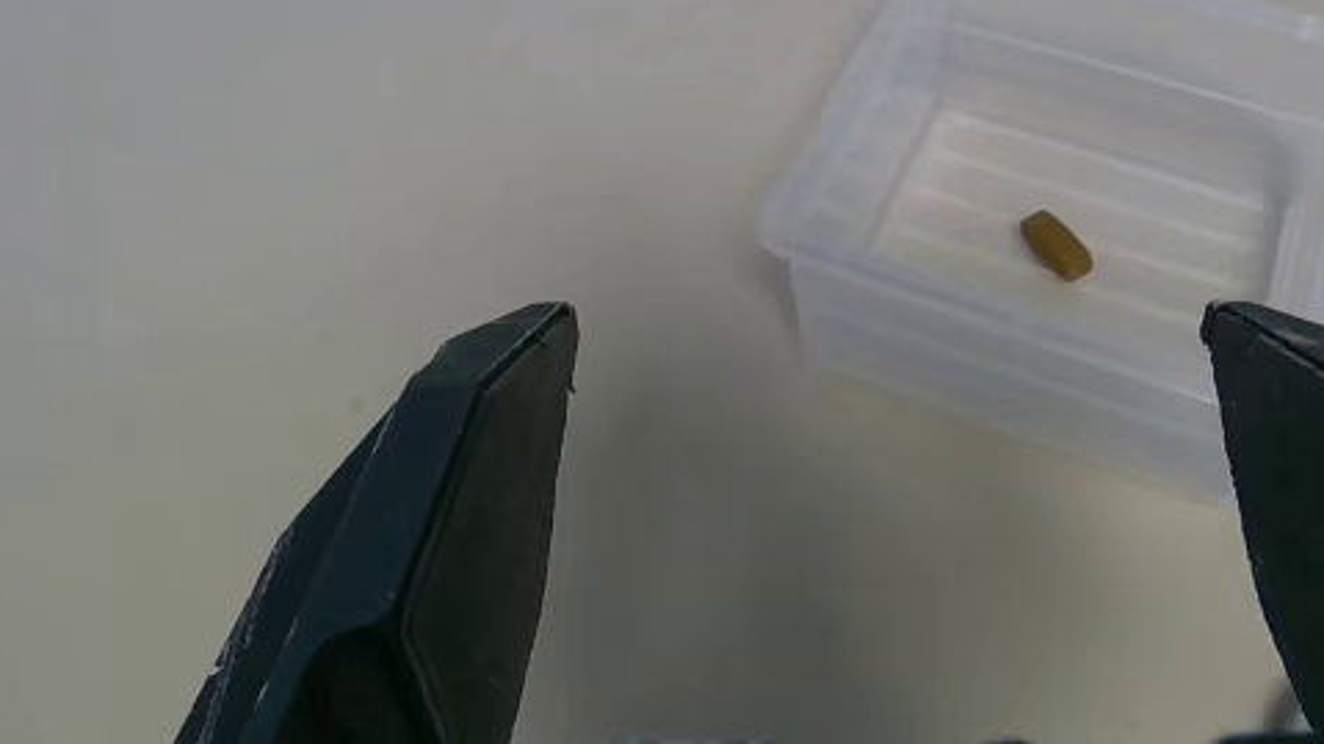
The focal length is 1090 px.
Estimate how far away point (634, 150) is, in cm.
27.5
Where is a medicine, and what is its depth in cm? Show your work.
Position in the image: (1051, 239)
Opposite edges: (1026, 217), (1084, 276)
Span in the image = √((1084 − 1026)² + (276 − 217)²) = 83 px
Actual span ≈ 1.9 cm
Depth = focal length × actual span ÷ span in the image = 1090 × 1.9 ÷ 83 = 25.0 cm
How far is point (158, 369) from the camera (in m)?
0.238
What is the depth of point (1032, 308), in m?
0.237
